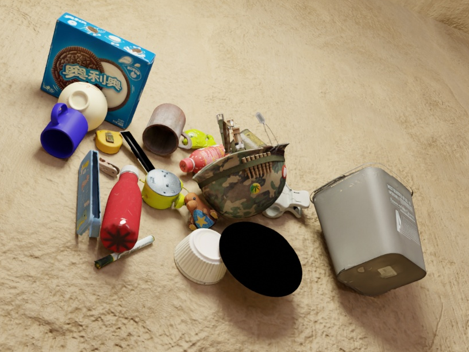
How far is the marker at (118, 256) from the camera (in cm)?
103.9
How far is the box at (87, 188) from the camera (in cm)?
108.1
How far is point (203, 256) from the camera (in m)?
1.044
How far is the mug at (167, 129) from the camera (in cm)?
129.6
